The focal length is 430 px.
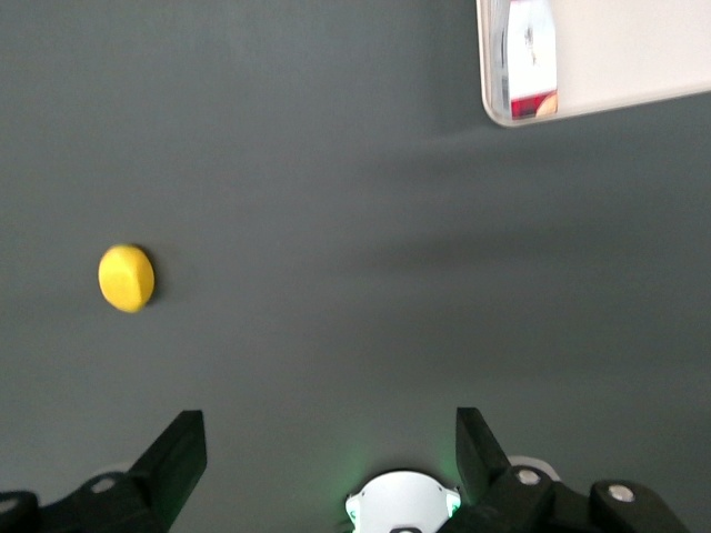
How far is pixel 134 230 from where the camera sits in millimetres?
516

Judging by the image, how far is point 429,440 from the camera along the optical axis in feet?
2.046

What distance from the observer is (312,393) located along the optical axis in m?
0.599

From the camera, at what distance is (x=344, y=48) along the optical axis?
434mm

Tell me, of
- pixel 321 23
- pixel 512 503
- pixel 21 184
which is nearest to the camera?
pixel 512 503

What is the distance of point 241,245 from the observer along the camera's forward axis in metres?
0.515

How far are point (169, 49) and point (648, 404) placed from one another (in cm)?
72.8

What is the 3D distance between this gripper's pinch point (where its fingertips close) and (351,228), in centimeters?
35.5

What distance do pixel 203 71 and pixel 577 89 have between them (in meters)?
0.384

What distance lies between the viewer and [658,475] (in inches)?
23.92

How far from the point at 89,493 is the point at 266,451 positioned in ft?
1.926

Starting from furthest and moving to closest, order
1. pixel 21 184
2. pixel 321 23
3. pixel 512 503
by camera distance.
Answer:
1. pixel 21 184
2. pixel 321 23
3. pixel 512 503

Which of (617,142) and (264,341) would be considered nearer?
(617,142)

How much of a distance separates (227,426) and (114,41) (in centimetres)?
50.3

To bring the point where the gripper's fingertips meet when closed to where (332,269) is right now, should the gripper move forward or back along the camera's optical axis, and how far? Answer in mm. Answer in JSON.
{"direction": "forward", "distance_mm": 359}

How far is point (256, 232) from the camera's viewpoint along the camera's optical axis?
50.8 centimetres

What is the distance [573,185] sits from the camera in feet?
1.520

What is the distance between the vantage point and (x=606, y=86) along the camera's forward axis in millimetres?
435

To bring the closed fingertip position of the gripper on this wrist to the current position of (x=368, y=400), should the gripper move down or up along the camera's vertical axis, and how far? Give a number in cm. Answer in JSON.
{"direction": "down", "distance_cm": 12.6}

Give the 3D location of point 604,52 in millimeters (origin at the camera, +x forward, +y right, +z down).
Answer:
(422, 243, -217)

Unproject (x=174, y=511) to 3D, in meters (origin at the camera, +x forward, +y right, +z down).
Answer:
(0.126, -0.054, 0.070)

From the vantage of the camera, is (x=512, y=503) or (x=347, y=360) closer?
(x=512, y=503)

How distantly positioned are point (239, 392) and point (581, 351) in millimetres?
461

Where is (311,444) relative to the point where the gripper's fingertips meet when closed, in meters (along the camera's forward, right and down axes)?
(0.471, -0.057, 0.202)

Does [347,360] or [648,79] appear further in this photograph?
[347,360]

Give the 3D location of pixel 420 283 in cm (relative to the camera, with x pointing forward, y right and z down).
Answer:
(52.8, 7.6, 1.4)

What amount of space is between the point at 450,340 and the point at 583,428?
0.241 meters
